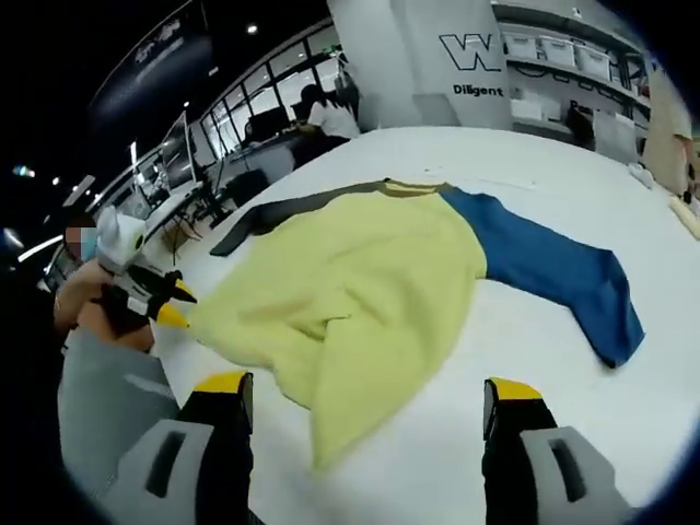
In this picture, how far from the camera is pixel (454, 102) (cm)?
Roughly 180.9 centimetres.
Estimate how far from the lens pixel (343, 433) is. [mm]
Somewhere near 142 millimetres.
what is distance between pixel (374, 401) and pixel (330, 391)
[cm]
roughly 3.8 centimetres
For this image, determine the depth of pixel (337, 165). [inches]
About 24.5 inches.
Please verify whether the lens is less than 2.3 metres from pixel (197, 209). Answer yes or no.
No.
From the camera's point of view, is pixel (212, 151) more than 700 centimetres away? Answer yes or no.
No.
